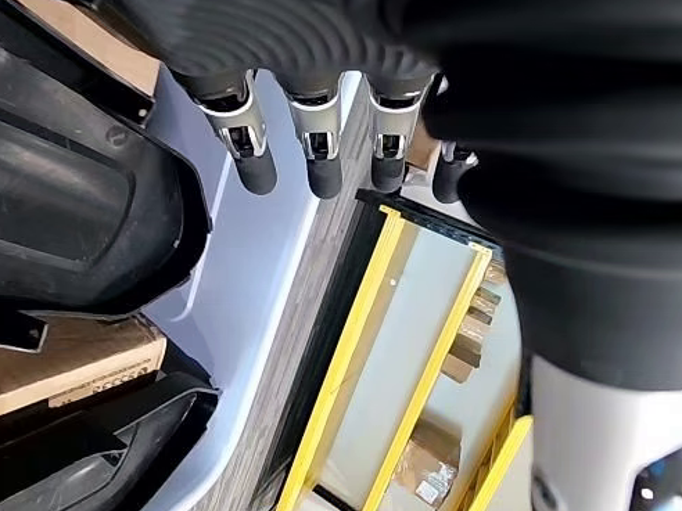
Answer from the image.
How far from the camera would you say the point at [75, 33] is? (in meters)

Roughly 0.231 m from the viewpoint.

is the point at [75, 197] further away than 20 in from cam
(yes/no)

no

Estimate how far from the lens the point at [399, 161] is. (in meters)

I'd say 0.175 m.

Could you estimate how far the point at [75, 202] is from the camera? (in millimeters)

254 mm, roughly.

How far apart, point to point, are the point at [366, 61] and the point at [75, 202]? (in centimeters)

22.5 cm or so.

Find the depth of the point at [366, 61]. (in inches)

Maybe 3.7 in.

